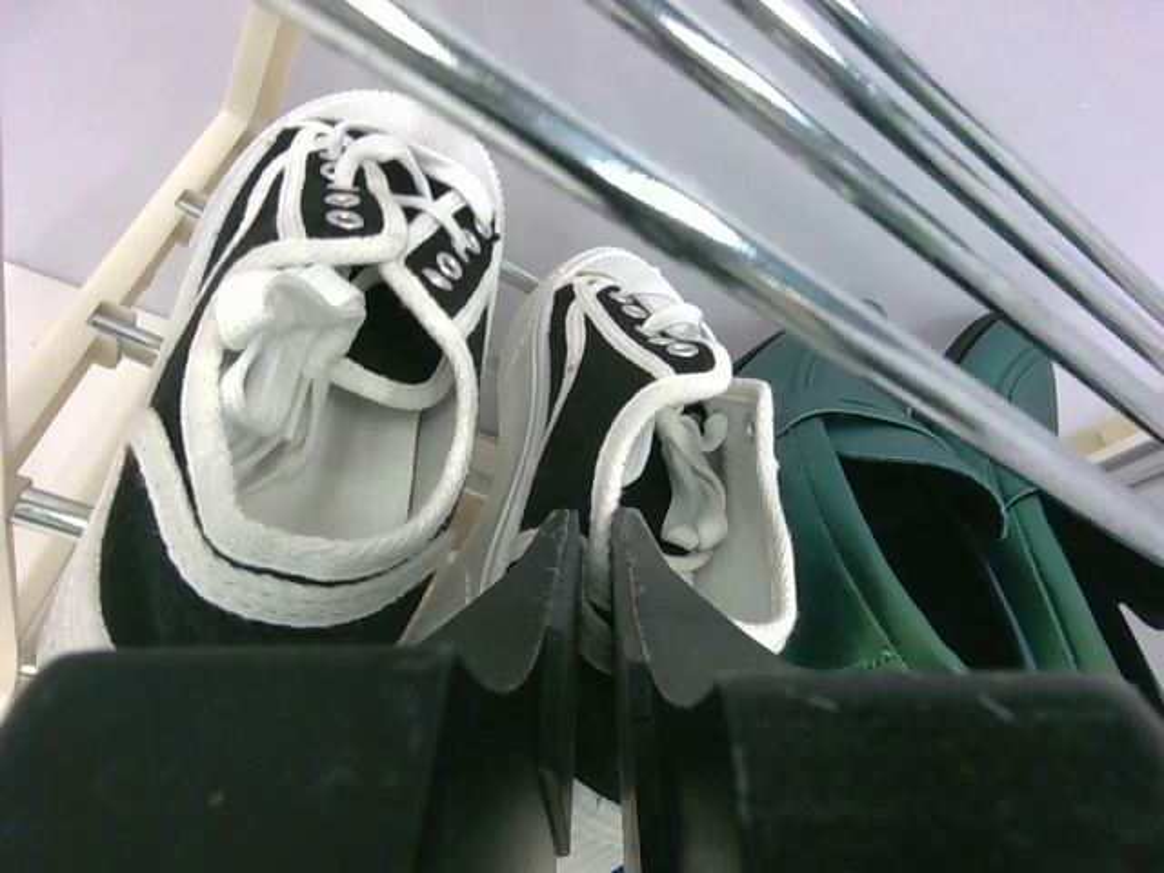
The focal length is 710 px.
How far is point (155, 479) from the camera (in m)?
0.122
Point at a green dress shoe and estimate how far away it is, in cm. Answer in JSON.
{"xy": [892, 517], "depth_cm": 29.4}
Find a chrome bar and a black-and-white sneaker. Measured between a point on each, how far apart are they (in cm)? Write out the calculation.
Chrome bar: pixel (430, 64), depth ≈ 8.0 cm
Black-and-white sneaker: pixel (284, 486), depth ≈ 17.3 cm
Difference in the image plane ≈ 7.8 cm
Depth difference = 17.3 - 8.0 = 9.3 cm
Straight-line distance = √(difference in the image plane² + depth difference²) = √(7.8² + 9.3²) = 12.1 cm
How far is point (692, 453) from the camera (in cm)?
18.9
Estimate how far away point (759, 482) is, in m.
0.184
